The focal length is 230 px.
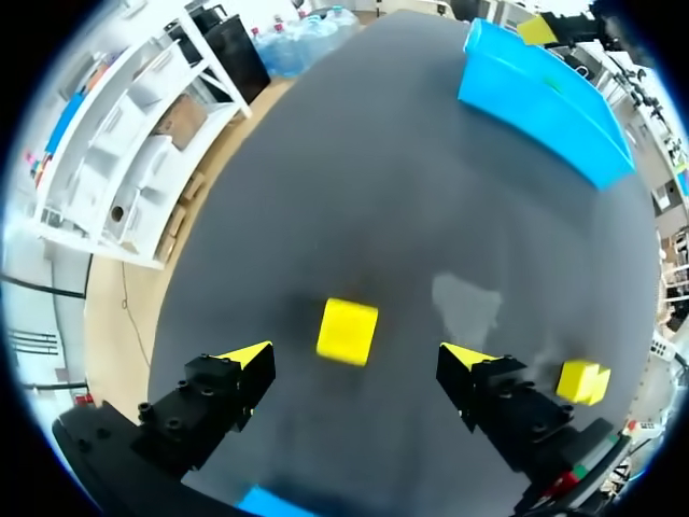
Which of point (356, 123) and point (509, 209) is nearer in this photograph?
point (509, 209)

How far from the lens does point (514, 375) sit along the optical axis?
6.6 centimetres

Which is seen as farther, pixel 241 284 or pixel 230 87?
pixel 230 87

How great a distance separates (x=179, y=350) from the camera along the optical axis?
0.537 ft

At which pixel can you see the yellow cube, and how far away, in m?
(347,331), 0.123 m

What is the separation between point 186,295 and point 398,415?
0.21m

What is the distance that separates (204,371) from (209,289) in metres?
0.13

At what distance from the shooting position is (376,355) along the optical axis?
148 mm

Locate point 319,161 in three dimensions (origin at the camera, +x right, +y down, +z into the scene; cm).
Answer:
(-3.1, -8.9, 18.1)

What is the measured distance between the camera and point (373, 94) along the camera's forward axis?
193mm

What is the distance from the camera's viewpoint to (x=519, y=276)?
5.74 inches

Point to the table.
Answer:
[431,194]

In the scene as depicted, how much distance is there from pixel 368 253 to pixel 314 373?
9.6 cm

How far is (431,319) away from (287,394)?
122 mm

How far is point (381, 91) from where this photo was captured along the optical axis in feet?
0.63

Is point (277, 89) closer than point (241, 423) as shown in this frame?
No

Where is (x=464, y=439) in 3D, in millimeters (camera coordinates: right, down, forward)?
(89, 143, 126)

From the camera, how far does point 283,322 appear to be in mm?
159

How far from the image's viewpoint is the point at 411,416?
0.14 meters
